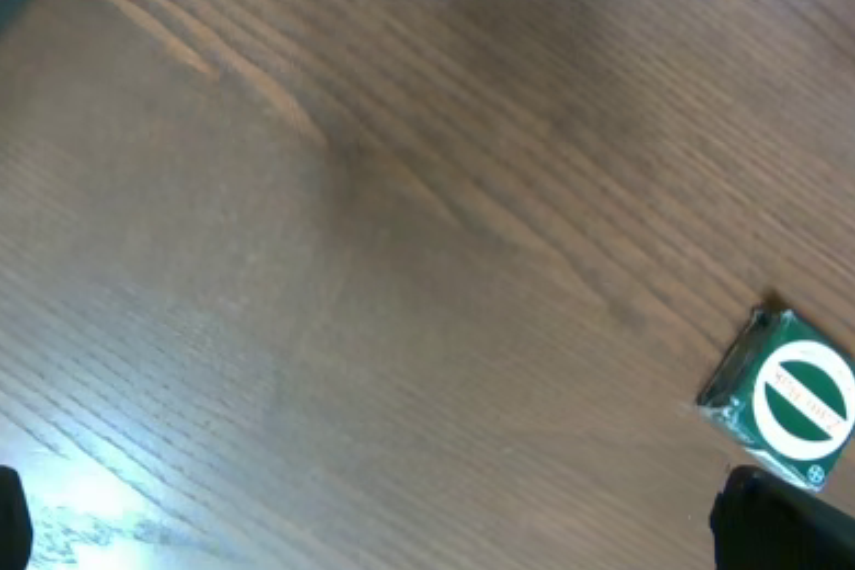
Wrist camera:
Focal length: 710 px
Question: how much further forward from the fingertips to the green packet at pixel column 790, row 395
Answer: Approximately 20.8 cm.

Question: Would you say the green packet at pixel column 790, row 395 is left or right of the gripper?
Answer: The green packet at pixel column 790, row 395? right.

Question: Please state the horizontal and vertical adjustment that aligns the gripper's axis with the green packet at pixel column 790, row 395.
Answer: It's 20.6 cm right and 13.8 cm down in the gripper's frame.

